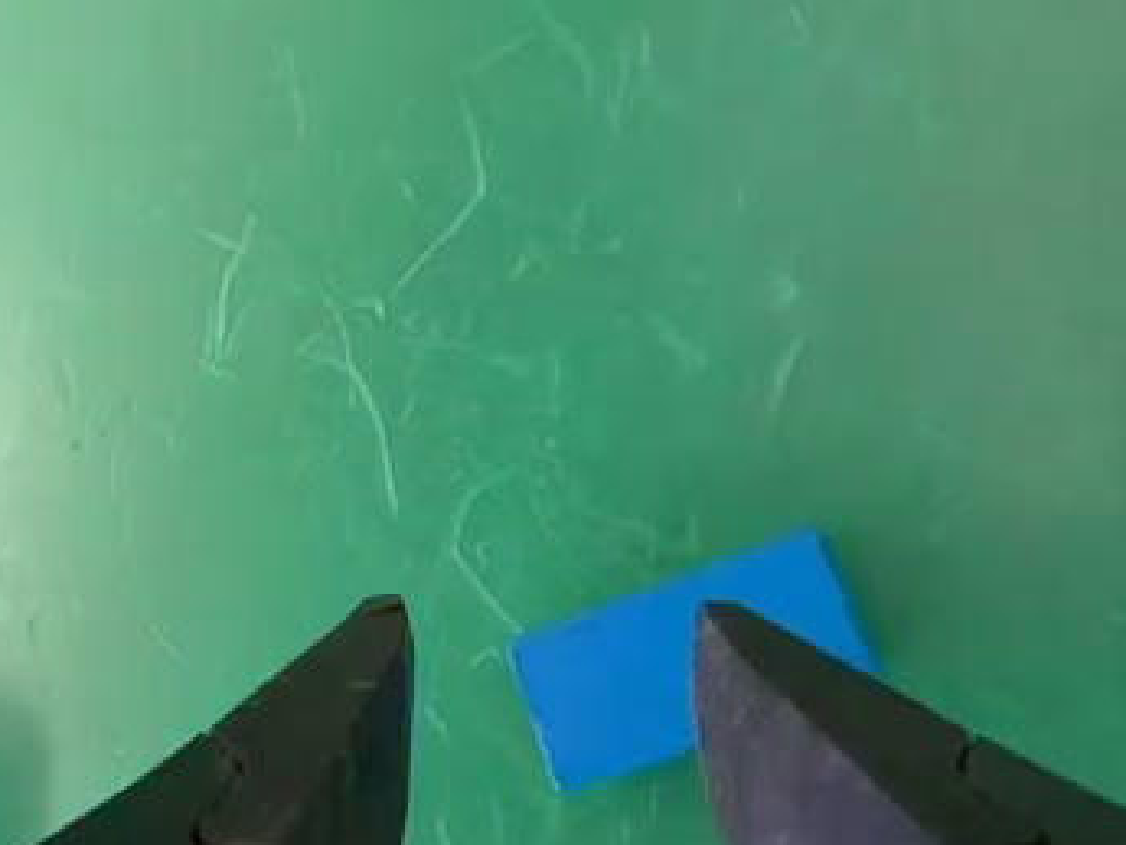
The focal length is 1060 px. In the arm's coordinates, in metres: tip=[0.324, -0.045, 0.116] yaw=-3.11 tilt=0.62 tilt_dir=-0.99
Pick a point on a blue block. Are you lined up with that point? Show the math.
Blue block: pixel (605, 660)
Where the gripper would land if lowered straight down: (710, 640)
Offset right in the image ≈ -0.015 m
Offset up in the image ≈ -0.004 m
Image right, in the arm's axes = (cos(yaw), sin(yaw)) = (cos(-3.11), sin(-3.11)) = (-1.000, -0.032)
Image up, in the arm's axes = (-sin(yaw), cos(yaw)) = (0.032, -1.000)
Move = offset right × image right + offset up × image up = -0.015 × (-1.000, -0.032) + (-0.004) × (0.032, -1.000) = (0.015, 0.004) m
New position = tip + move = (0.324, -0.045) + (0.015, 0.004) = (0.339, -0.041) m
Length of the move = √(0.015² + 0.004²) = 0.016 m
Lined up (within 0.02 m)? 0.016 < 0.02, so yes
